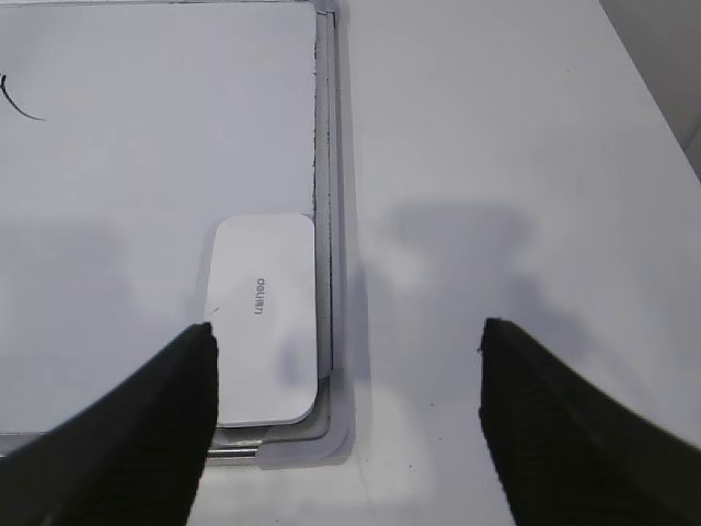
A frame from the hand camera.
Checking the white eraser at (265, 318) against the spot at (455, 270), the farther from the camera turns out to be the spot at (455, 270).
